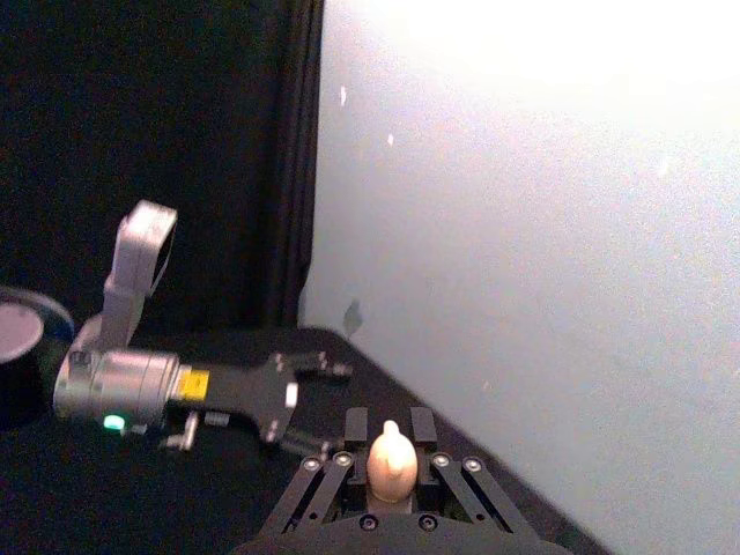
[INFO] the surface at (147, 526) depth (from camera): 387 mm.
[INFO] distance from camera to the surface at (368, 116): 802 mm.
[INFO] estimated 3D distance, the surface at (368, 116) to the surface at (32, 252): 634 mm.
[INFO] the surface at (473, 337) distance from lens: 595 mm.
[INFO] the surface at (32, 252) distance from viewpoint: 789 mm.
[INFO] the surface at (74, 362)/the surface at (531, 24) farther from lens: The surface at (531, 24).
